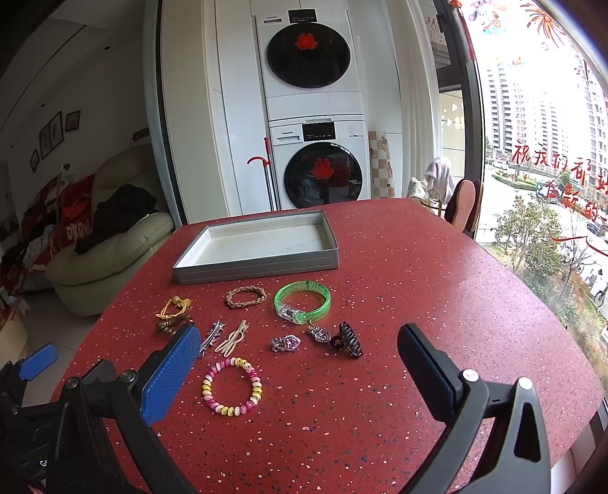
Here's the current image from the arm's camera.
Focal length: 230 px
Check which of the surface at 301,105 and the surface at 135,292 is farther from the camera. The surface at 301,105 sits farther back.
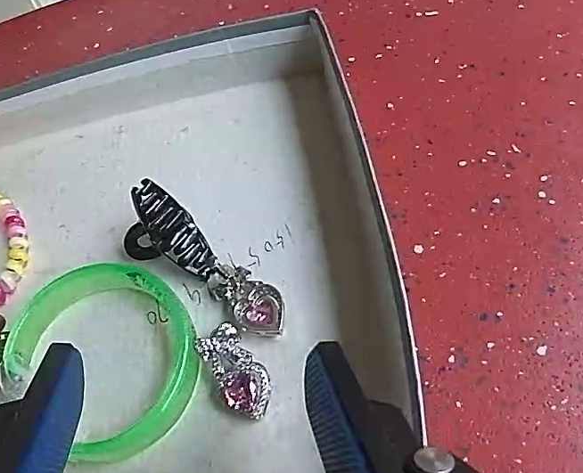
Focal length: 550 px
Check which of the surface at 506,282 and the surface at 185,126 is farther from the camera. The surface at 185,126 sits farther back.
